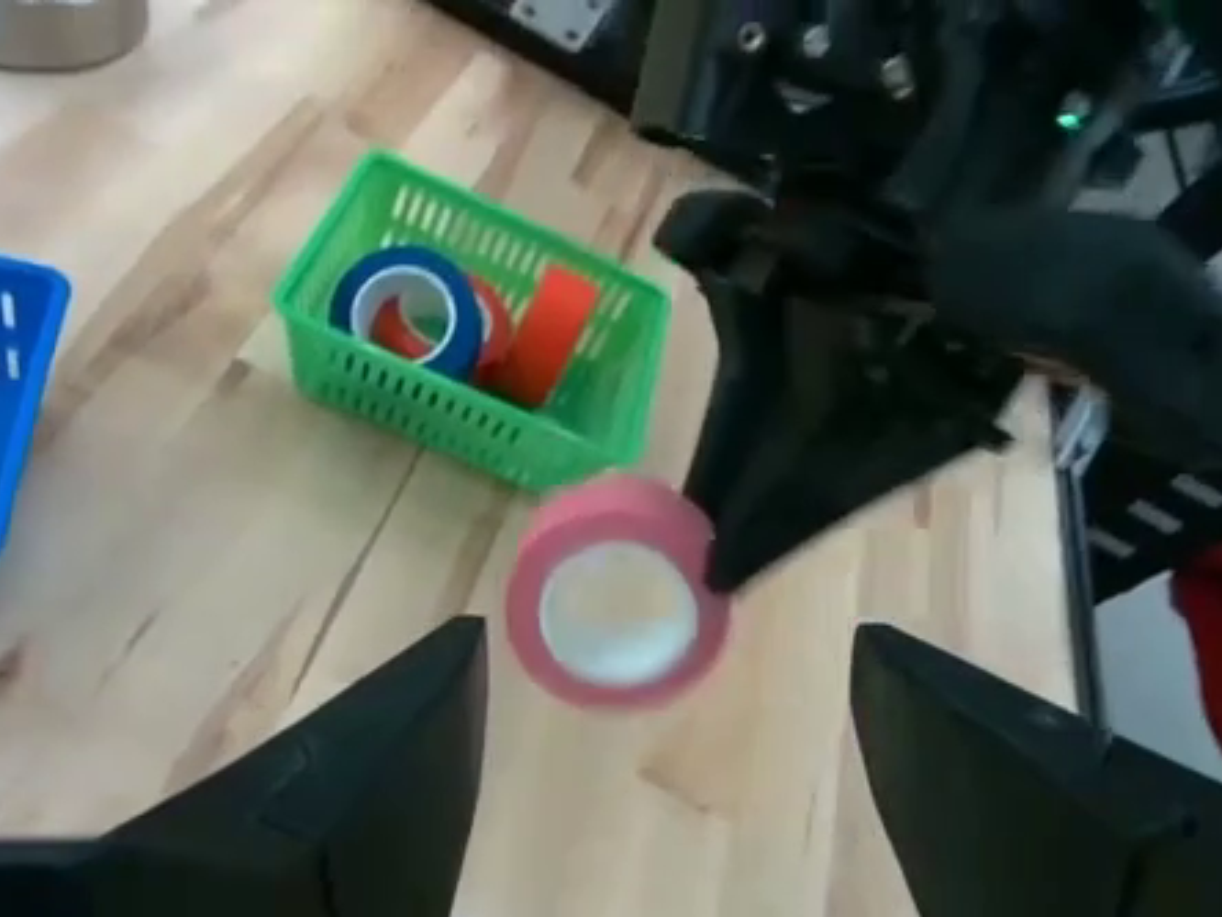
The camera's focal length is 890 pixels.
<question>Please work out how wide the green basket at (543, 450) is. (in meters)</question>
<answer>Roughly 0.164 meters.</answer>
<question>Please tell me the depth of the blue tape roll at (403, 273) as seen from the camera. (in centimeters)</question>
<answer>Roughly 39.0 centimeters.</answer>
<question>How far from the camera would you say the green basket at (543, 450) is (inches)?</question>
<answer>Roughly 15.3 inches.</answer>
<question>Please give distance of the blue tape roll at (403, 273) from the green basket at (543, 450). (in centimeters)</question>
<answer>Roughly 9.9 centimeters.</answer>
